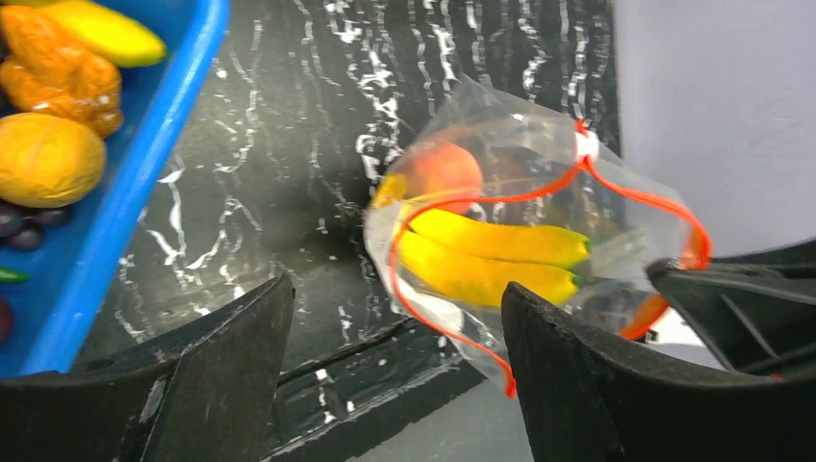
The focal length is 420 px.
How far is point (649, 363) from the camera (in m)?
0.07
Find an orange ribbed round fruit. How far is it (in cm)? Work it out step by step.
Location: (52, 149)
Edge pixels: (53, 115), (53, 207)
Span in pixels = 207 − 115 = 92 px
Real span ≈ 5.6 cm
Depth = focal length × real span / span in pixels = 420 × 5.6 / 92 = 25.6 cm
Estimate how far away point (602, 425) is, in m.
0.07
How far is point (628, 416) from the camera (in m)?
0.07
